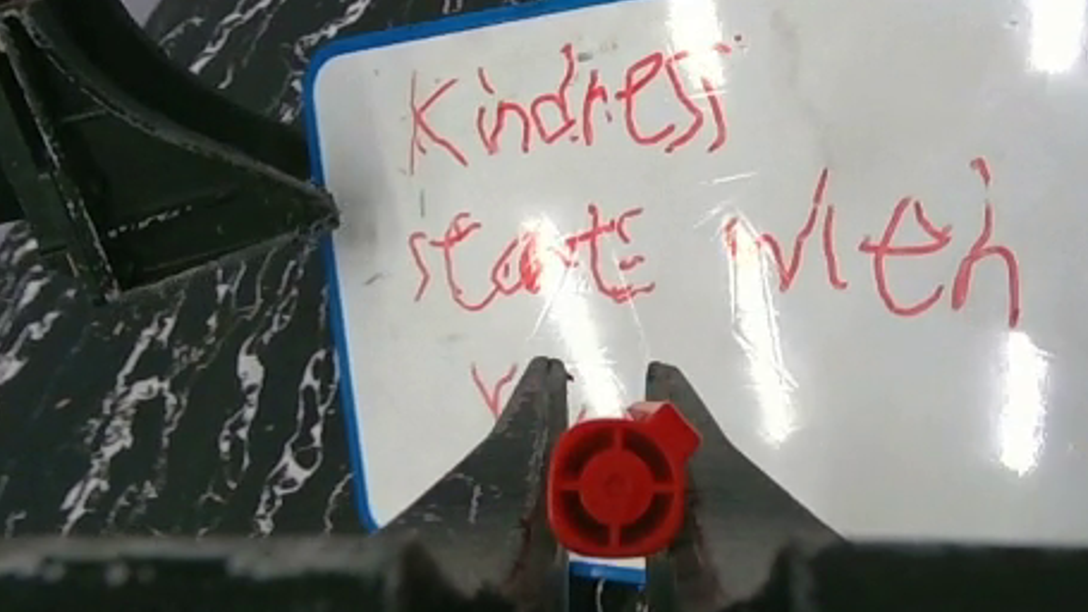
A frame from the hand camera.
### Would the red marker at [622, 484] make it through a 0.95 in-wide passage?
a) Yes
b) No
a)

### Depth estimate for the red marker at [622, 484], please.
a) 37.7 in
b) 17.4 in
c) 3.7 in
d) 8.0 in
c)

